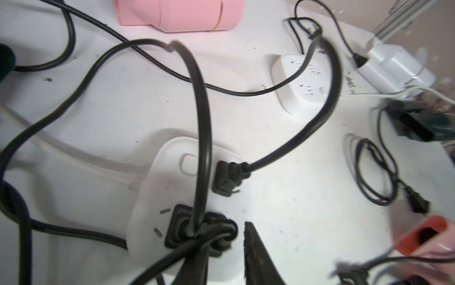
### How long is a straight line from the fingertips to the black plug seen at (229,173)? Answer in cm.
4.0 cm

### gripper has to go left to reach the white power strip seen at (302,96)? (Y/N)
N

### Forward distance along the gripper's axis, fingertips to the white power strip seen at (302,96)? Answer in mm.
169 mm

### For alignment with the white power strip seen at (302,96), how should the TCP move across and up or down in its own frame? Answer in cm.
right: 10.9 cm, up: 3.6 cm

